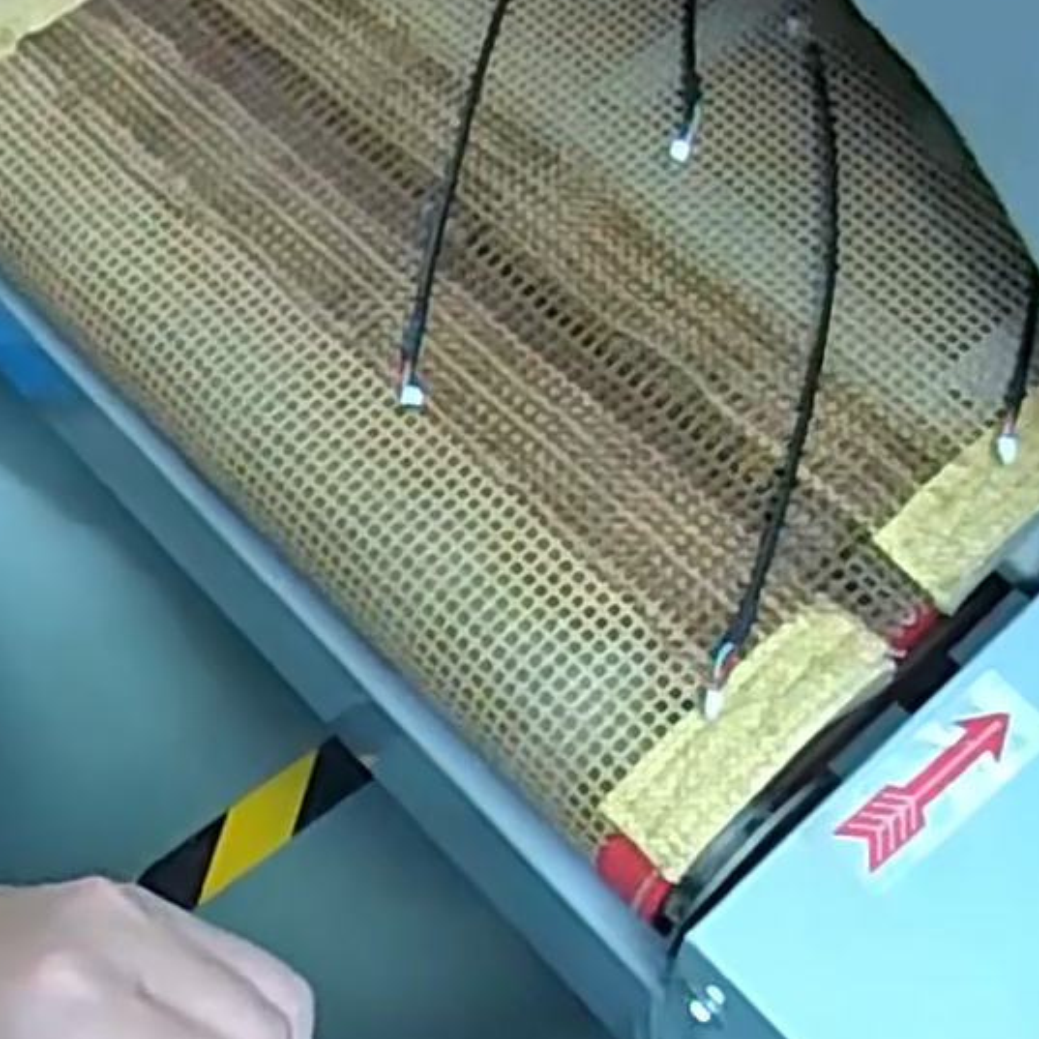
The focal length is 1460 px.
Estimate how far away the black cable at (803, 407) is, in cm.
46.2
